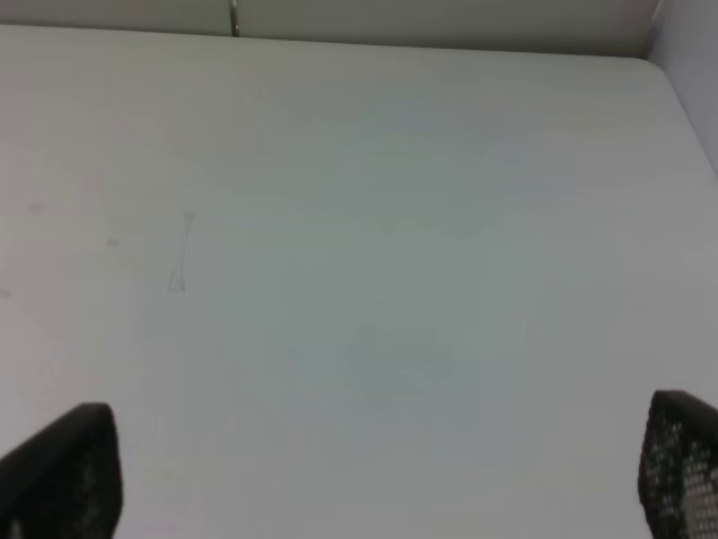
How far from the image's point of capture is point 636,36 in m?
0.69

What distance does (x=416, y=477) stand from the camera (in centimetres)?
38.7

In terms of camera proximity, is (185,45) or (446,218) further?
(185,45)

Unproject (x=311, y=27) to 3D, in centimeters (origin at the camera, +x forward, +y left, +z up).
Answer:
(67.1, 4.6, 23.4)

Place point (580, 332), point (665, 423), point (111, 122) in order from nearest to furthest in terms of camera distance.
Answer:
point (665, 423), point (580, 332), point (111, 122)

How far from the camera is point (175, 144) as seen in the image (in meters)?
0.56

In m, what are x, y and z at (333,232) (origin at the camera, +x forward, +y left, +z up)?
(0.506, 0.019, 0.027)

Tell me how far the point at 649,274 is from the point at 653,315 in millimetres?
39

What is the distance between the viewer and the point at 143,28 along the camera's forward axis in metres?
0.67

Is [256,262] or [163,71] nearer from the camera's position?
[256,262]

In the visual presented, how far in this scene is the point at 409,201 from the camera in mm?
531

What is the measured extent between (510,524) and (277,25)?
50.1 centimetres

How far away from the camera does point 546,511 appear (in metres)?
0.38

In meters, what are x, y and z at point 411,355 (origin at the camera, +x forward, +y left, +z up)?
(0.439, -0.034, -0.055)

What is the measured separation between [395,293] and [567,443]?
145mm

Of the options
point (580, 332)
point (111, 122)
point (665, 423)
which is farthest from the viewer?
point (111, 122)

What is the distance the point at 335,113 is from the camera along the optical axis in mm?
598

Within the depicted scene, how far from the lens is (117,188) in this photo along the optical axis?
524 mm

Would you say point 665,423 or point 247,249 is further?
point 247,249

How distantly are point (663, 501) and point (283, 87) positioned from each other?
557mm

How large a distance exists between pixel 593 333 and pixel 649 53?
0.38 meters

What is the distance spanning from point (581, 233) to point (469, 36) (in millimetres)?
269

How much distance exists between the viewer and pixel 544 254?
1.648 feet
